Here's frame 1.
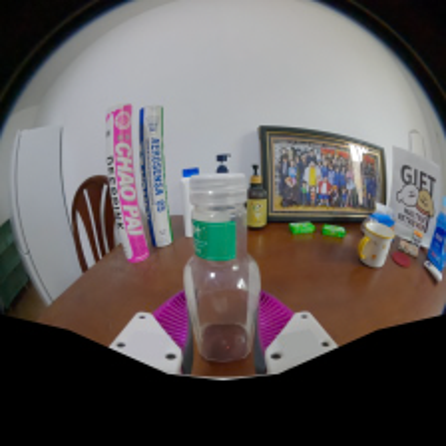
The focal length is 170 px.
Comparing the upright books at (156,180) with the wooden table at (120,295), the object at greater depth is the upright books.
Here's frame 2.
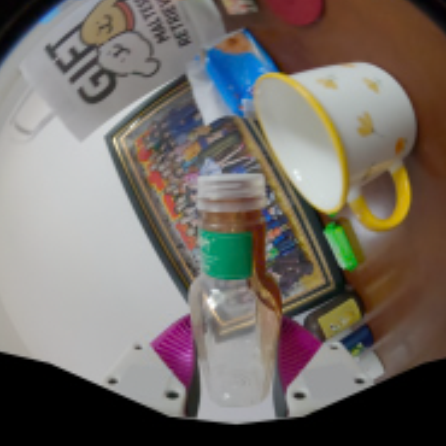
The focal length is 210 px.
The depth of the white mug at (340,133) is 3.0 inches.
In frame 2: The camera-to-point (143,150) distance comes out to 17.8 inches.
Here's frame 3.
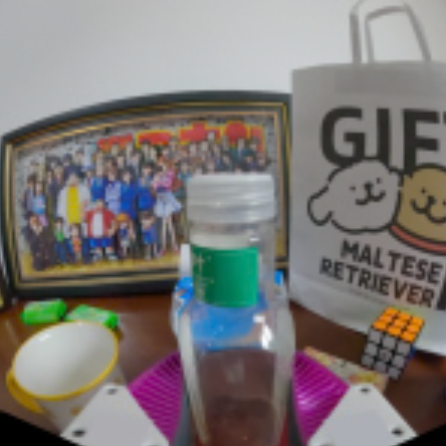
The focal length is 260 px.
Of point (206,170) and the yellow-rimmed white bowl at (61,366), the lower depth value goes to the yellow-rimmed white bowl at (61,366).
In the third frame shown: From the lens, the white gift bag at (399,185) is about 9.3 inches away.
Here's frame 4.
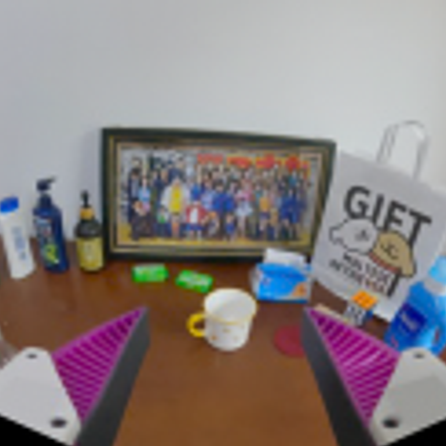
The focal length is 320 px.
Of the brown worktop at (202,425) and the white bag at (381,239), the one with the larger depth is the white bag.
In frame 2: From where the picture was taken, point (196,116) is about 16.2 inches away.
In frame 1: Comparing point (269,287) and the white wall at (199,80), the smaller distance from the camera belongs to point (269,287).
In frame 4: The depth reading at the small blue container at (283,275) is 28.4 inches.
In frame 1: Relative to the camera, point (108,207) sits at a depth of 25.2 inches.
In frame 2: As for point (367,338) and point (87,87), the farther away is point (367,338).
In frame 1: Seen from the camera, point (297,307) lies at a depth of 9.4 inches.
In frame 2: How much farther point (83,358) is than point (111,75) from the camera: 13.0 inches.
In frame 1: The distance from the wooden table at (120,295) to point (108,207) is 20.9 inches.
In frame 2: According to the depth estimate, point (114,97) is 11.6 inches from the camera.
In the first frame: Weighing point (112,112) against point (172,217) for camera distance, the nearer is point (112,112).
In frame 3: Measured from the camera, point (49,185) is 16.1 inches away.
